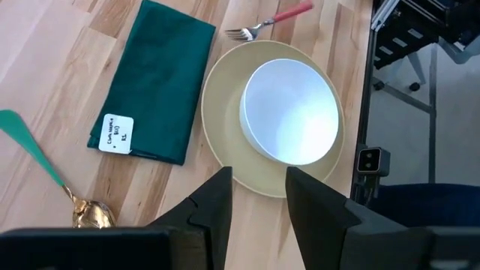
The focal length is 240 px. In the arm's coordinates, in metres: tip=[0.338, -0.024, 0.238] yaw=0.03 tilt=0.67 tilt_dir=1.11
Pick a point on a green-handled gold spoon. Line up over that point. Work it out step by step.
Green-handled gold spoon: at (25, 139)
Spot straight below the gripper: (186, 190)
Gap right in the picture ≈ -0.192 m
Gap up in the picture ≈ 0.059 m
Picture right, in the arm's axes = (cos(yaw), sin(yaw)) = (cos(0.03), sin(0.03)) = (1.000, 0.030)
Picture up, in the arm's axes = (-sin(yaw), cos(yaw)) = (-0.030, 1.000)
Move = gap right × picture right + gap up × picture up = -0.192 × (1.000, 0.030) + 0.059 × (-0.030, 1.000) = (-0.194, 0.053) m
Goal = tip + move = (0.338, -0.024) + (-0.194, 0.053) = (0.144, 0.029) m
Distance to move = √((-0.194)² + 0.053²) = 0.201 m
Already lined up (within 0.02 m)? 0.201 ≥ 0.02, so no
